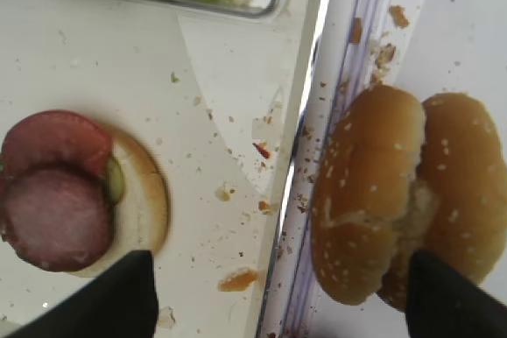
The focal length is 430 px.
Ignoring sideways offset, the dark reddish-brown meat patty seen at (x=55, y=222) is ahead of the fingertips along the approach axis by 3.6 inches.
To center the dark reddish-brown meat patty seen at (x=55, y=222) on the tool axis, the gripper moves 4.4 inches to the left and 1.2 inches down.
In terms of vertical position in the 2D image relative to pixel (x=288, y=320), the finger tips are further up.
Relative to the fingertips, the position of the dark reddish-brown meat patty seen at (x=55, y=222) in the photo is higher.
